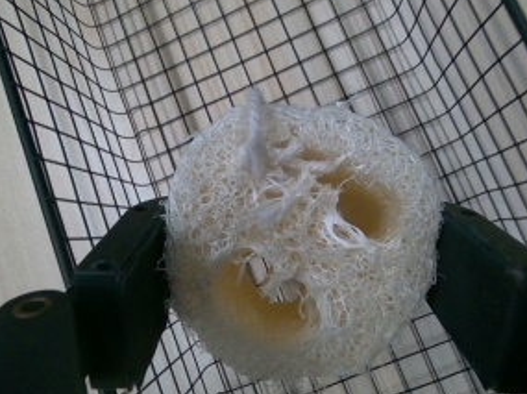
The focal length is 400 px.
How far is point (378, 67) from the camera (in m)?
0.189
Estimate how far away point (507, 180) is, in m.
0.175
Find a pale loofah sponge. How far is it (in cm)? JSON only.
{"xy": [304, 206], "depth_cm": 7.1}
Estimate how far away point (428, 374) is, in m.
0.174
